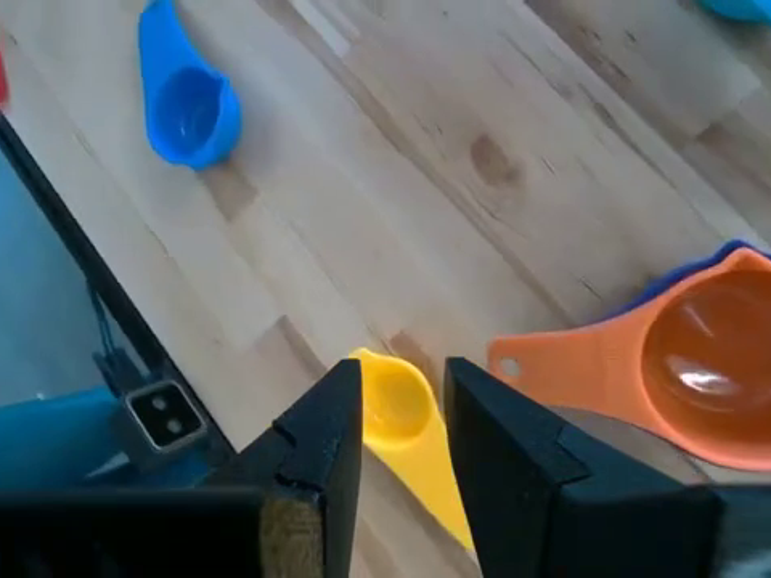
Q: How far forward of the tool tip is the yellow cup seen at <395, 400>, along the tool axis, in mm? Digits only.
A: 165
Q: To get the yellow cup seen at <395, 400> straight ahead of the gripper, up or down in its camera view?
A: down
